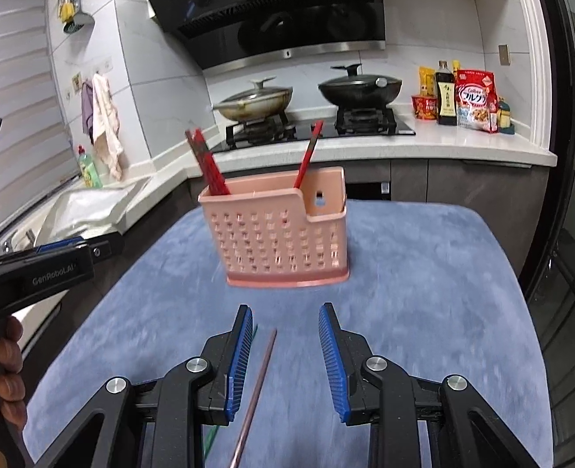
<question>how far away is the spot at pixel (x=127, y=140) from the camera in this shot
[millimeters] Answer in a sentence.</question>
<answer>In this image, the depth of the spot at pixel (x=127, y=140) is roughly 874 mm.</answer>
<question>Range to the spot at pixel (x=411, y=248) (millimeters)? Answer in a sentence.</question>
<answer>The camera is separated from the spot at pixel (x=411, y=248) by 411 mm.</answer>
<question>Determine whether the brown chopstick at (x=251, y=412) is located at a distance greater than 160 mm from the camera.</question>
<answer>Yes.</answer>
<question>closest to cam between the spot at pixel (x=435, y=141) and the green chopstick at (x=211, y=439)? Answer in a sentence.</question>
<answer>From the camera's viewpoint, the closer of the spot at pixel (x=435, y=141) and the green chopstick at (x=211, y=439) is the green chopstick at (x=211, y=439).</answer>
